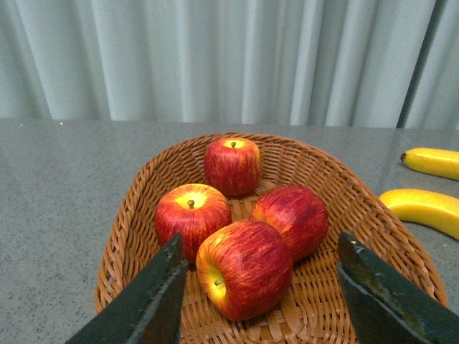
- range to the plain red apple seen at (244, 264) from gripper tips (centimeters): 9.8
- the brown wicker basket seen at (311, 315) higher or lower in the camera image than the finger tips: lower
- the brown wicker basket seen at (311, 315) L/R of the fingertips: right
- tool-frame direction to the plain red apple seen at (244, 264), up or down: down
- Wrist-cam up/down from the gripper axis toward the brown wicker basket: down
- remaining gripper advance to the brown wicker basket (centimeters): 6.3
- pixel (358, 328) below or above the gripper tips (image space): below
